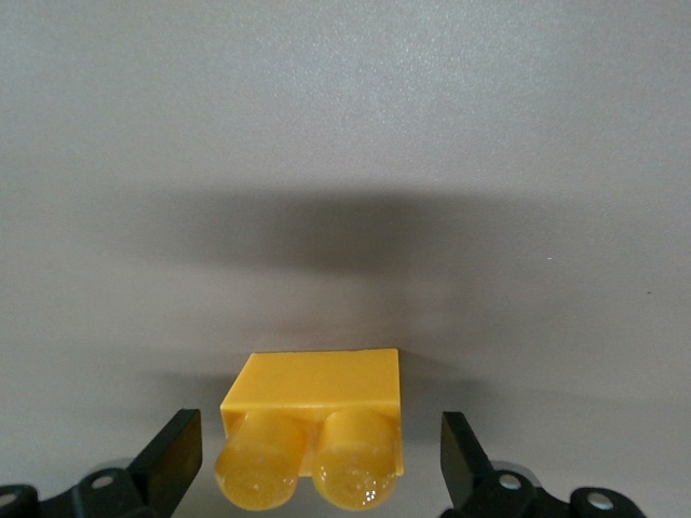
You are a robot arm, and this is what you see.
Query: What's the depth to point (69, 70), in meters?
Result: 0.147 m
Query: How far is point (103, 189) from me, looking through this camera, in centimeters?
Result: 15.9 cm
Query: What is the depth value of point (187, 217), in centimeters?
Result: 16.0 cm
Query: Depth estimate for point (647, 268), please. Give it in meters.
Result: 0.154 m
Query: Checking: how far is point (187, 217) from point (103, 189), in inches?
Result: 1.3 in
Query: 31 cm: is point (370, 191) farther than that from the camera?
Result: Nope
